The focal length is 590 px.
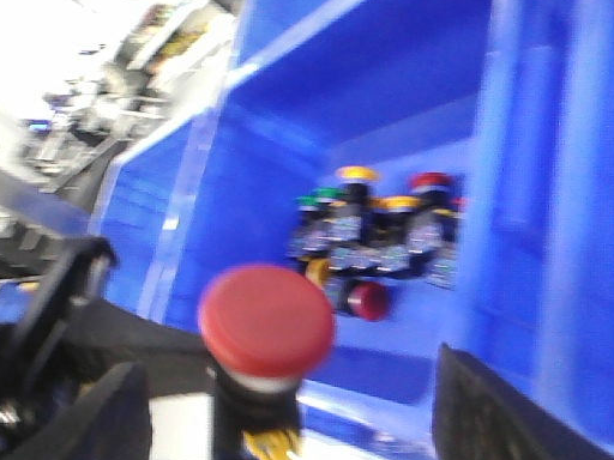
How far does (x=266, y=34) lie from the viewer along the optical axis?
2.374 ft

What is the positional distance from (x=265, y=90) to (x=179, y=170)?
14.12 inches

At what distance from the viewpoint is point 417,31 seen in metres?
0.51

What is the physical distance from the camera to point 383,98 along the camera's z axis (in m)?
0.60

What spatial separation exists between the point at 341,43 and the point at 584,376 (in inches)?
15.65

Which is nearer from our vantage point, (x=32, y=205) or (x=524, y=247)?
(x=524, y=247)

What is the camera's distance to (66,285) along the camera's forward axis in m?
0.22

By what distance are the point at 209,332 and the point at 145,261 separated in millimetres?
944

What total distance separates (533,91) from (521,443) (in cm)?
26.8

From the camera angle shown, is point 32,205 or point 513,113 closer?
point 513,113

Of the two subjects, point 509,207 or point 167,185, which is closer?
point 509,207

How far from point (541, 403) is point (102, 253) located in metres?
0.18

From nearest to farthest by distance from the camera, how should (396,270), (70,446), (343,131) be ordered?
(70,446) → (396,270) → (343,131)

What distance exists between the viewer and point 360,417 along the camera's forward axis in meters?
0.31

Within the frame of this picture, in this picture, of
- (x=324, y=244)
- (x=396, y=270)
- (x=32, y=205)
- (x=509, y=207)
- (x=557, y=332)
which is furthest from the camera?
(x=32, y=205)

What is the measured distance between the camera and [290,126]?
722mm

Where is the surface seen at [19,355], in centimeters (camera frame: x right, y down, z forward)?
(-10.0, 4.3, 20.1)

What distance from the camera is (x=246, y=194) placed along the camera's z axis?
70.9 cm

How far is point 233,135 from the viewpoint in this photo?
0.71 m

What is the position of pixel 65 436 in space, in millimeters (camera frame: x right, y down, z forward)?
(-35, 30, 84)

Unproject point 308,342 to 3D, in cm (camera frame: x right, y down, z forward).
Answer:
(0.0, 3.0, 15.5)

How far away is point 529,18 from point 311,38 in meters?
0.26

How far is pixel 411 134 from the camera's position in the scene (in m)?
0.60
